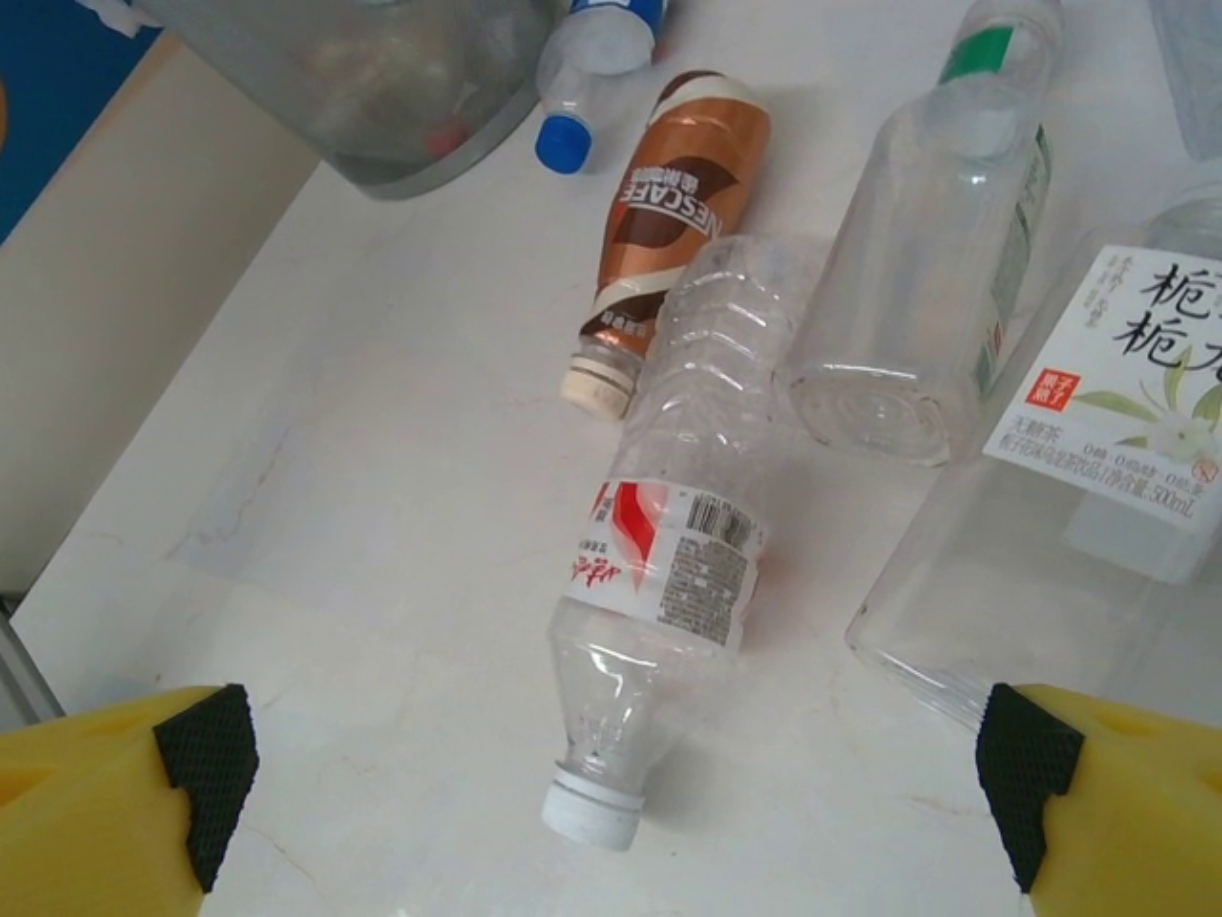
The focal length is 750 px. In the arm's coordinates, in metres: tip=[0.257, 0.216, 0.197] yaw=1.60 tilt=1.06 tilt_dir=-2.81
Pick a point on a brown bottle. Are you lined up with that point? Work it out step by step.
Brown bottle: at (694, 167)
Spot straight below the gripper: (888, 822)
Gap right in the image ≈ -0.030 m
Gap up in the image ≈ 0.264 m
Image right, in the arm's axes = (cos(yaw), sin(yaw)) = (cos(1.60), sin(1.60)) = (-0.029, 1.000)
Image up, in the arm's axes = (-sin(yaw), cos(yaw)) = (-1.000, -0.029)
Move = gap right × image right + gap up × image up = -0.030 × (-0.029, 1.000) + 0.264 × (-1.000, -0.029) = (-0.263, -0.038) m
Goal = tip + move = (0.257, 0.216) + (-0.263, -0.038) = (-0.006, 0.178) m
Length of the move = √((-0.263)² + (-0.038)²) = 0.266 m
Lined up (within 0.02 m)? 0.266 ≥ 0.02, so no
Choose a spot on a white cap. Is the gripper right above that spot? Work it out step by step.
White cap: at (600, 816)
Spot straight below the gripper: (888, 822)
Gap right in the image ≈ -0.081 m
Gap up in the image ≈ 0.001 m
Image right, in the arm's axes = (cos(yaw), sin(yaw)) = (cos(1.60), sin(1.60)) = (-0.029, 1.000)
Image up, in the arm's axes = (-sin(yaw), cos(yaw)) = (-1.000, -0.029)
Move = gap right × image right + gap up × image up = -0.081 × (-0.029, 1.000) + 0.001 × (-1.000, -0.029) = (0.001, -0.081) m
Goal = tip + move = (0.257, 0.216) + (0.001, -0.081) = (0.258, 0.135) m
Length of the move = √(0.001² + (-0.081)²) = 0.081 m
Lined up (within 0.02 m)? 0.081 ≥ 0.02, so no
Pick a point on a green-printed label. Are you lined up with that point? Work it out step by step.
Green-printed label: at (982, 52)
Spot straight below the gripper: (888, 822)
Gap right in the image ≈ 0.091 m
Gap up in the image ≈ 0.265 m
Image right, in the arm's axes = (cos(yaw), sin(yaw)) = (cos(1.60), sin(1.60)) = (-0.029, 1.000)
Image up, in the arm's axes = (-sin(yaw), cos(yaw)) = (-1.000, -0.029)
Move = gap right × image right + gap up × image up = 0.091 × (-0.029, 1.000) + 0.265 × (-1.000, -0.029) = (-0.268, 0.083) m
Goal = tip + move = (0.257, 0.216) + (-0.268, 0.083) = (-0.011, 0.299) m
Length of the move = √((-0.268)² + 0.083²) = 0.281 m
Lined up (within 0.02 m)? 0.281 ≥ 0.02, so no
